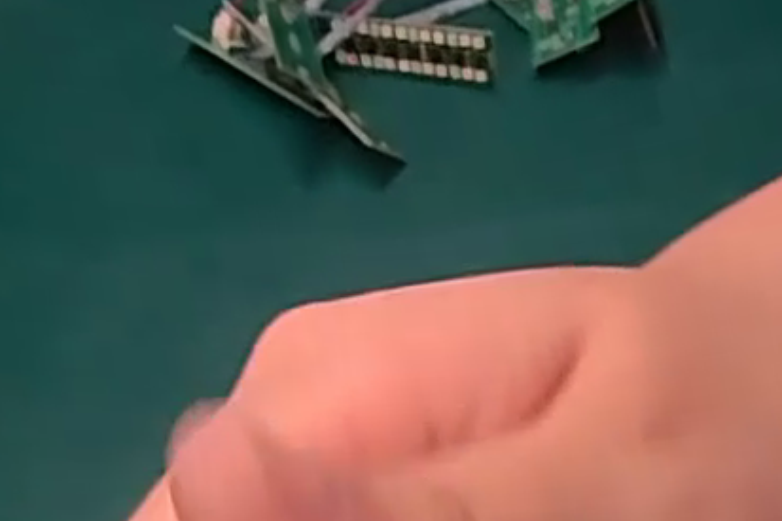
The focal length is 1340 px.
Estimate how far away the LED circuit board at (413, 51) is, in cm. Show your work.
Opposite edges: (334, 50), (493, 66)
Real span ≈ 5.0 cm
Span in the image = √((493 − 334)² + (66 − 50)²) = 160 px
Depth = focal length × real span / span in the image = 1340 × 5.0 / 160 = 41.9 cm
